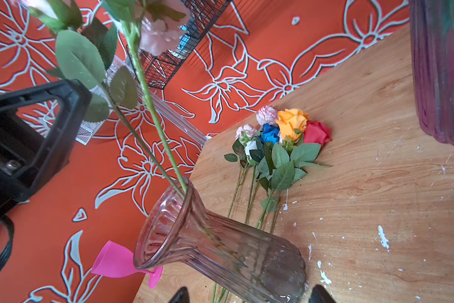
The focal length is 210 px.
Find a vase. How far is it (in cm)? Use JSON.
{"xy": [249, 259], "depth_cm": 24.8}
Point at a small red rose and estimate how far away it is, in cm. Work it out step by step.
Pixel: (316, 133)
Edge pixels: (305, 131), (330, 134)
Span in the image = √((330 - 305)² + (134 - 131)²) = 25 px
Actual span ≈ 4.6 cm
Depth = focal length × actual span / span in the image = 210 × 4.6 / 25 = 38.6 cm
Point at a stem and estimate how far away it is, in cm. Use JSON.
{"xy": [102, 85], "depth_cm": 22.5}
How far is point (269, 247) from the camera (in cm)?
27.0
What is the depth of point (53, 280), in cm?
60.5
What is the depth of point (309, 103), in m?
0.52
